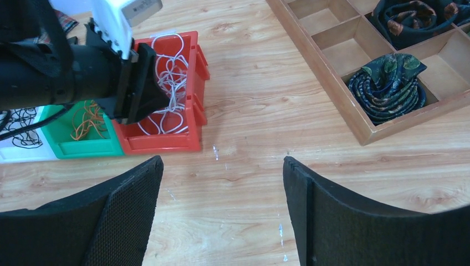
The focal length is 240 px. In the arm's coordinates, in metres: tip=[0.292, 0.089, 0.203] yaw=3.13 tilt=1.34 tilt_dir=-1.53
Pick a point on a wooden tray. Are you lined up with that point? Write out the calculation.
Wooden tray: at (340, 42)
Going straight down, the gripper lands at: (258, 209)
Offset right in the image ≈ 0.150 m
Offset up in the image ≈ 0.258 m
Image right, in the arm's axes = (cos(yaw), sin(yaw)) = (cos(3.13), sin(3.13)) = (-1.000, 0.012)
Image up, in the arm's axes = (-sin(yaw), cos(yaw)) = (-0.012, -1.000)
Move = offset right · image right + offset up · image up = 0.150 · (-1.000, 0.012) + 0.258 · (-0.012, -1.000) = (-0.153, -0.256) m
Target = tip + move = (0.292, 0.089) + (-0.153, -0.256) = (0.139, -0.167) m
Length of the move = √((-0.153)² + (-0.256)²) = 0.298 m
Lined up (within 0.02 m)? 0.298 ≥ 0.02, so no
